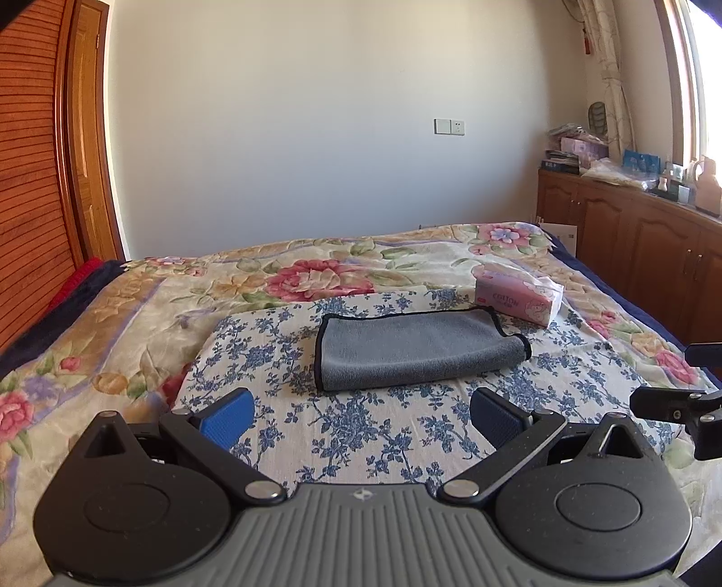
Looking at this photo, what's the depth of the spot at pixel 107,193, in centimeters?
141.6 cm
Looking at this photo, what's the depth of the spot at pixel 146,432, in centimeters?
8.3 cm
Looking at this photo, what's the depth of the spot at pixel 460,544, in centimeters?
4.5 cm
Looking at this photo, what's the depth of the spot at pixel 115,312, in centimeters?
62.5 cm
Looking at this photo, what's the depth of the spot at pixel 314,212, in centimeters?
174.8 cm
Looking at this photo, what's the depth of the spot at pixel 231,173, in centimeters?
158.6 cm
